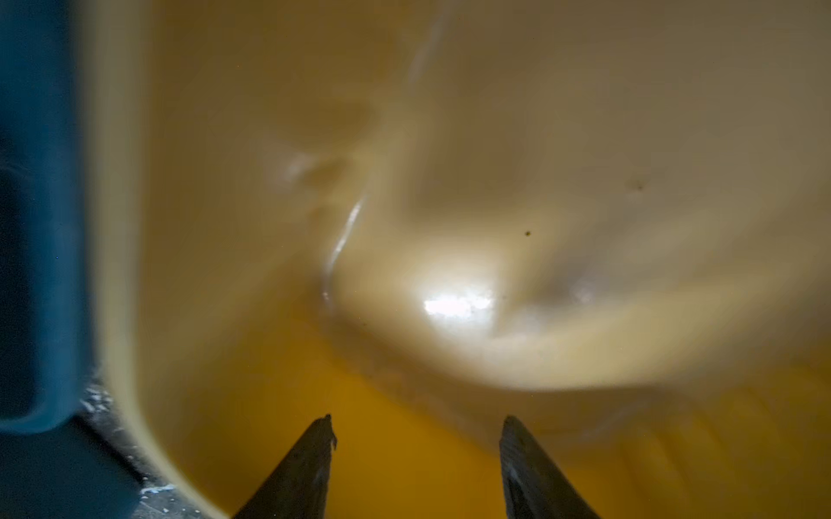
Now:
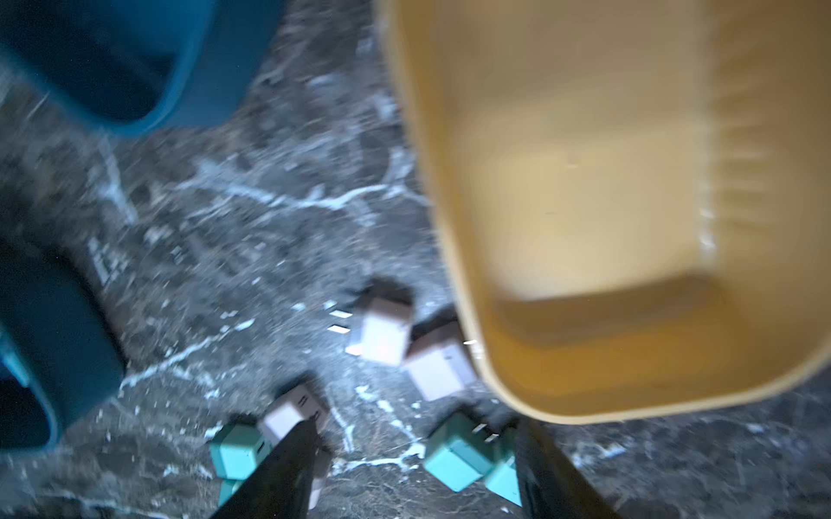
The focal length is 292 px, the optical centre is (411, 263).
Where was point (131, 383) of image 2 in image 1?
[150, 491]
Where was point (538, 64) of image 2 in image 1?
out of view
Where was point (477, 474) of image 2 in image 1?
out of view
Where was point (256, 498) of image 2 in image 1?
on the gripper
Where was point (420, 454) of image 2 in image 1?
out of view
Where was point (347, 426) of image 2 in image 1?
out of view
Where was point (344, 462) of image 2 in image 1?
out of view
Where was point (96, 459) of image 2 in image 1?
out of view
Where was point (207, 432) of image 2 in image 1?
out of view
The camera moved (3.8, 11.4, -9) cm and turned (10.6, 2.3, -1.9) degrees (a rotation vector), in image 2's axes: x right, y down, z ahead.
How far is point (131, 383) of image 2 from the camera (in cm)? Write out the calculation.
Same point in image 1: (150, 491)
Lens distortion: small, but non-square pixels can throw off triangulation
Depth by eye ≈ 30.6 cm
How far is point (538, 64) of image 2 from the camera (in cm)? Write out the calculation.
Same point in image 1: out of view, so can't triangulate
Depth by eye ≈ 16.9 cm
